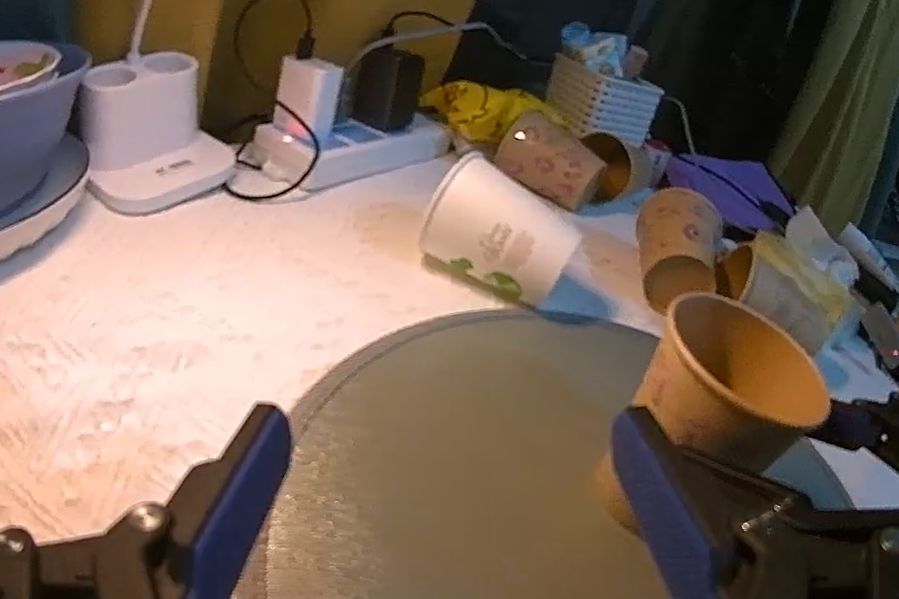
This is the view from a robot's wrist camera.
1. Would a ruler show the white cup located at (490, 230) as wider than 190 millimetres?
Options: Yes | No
No
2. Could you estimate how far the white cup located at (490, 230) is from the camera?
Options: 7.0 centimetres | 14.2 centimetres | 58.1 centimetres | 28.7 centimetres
28.7 centimetres
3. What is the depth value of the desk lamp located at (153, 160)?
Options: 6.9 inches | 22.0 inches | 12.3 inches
12.3 inches
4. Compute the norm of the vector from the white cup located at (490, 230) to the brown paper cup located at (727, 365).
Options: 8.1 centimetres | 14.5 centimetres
14.5 centimetres
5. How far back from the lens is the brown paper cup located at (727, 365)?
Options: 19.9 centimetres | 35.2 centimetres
19.9 centimetres
